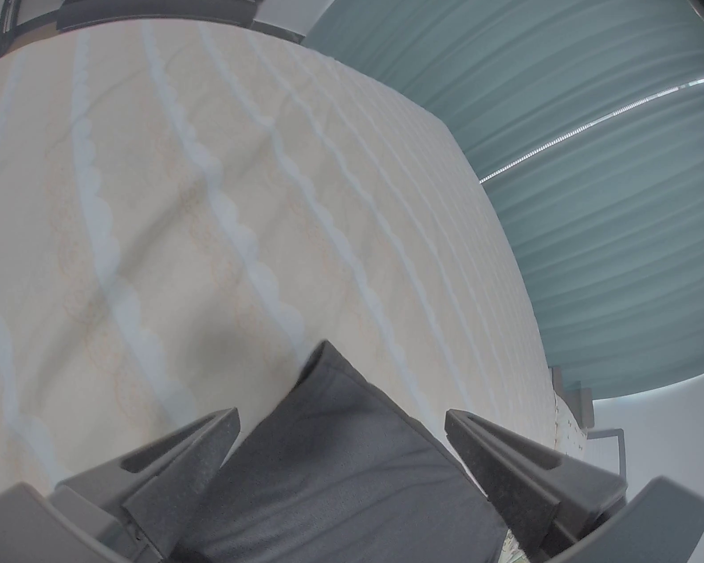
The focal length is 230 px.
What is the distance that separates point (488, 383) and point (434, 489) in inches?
8.54

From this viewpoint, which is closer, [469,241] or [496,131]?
[469,241]

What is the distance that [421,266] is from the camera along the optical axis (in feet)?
0.902

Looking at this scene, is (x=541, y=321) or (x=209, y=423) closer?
(x=209, y=423)

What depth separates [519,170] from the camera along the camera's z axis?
101.2cm

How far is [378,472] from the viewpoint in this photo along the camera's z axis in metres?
0.138

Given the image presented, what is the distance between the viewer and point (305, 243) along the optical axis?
17.2 centimetres

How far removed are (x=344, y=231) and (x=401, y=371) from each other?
0.443ft

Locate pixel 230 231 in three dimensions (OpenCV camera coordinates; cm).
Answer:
(-7.7, -3.3, 13.5)

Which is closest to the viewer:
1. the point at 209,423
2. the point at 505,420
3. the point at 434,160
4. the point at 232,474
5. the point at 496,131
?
the point at 209,423

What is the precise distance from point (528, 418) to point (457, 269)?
53.1 cm

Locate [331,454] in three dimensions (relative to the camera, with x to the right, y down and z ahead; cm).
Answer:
(-1.2, 10.7, 12.0)

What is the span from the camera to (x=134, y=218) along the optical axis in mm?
96

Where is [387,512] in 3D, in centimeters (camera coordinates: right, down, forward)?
(3.2, 18.4, 13.1)

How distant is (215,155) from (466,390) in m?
0.368

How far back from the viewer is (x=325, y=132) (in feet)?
0.814

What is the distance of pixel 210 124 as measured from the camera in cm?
15.1

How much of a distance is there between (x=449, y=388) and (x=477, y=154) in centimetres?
133.4

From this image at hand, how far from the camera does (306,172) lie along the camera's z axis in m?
0.201

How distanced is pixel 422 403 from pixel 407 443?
53 millimetres

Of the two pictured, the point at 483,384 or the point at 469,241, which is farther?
the point at 469,241

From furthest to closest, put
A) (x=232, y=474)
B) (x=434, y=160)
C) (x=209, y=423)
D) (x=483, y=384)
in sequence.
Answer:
(x=434, y=160) → (x=483, y=384) → (x=232, y=474) → (x=209, y=423)

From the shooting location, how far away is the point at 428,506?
0.157 meters
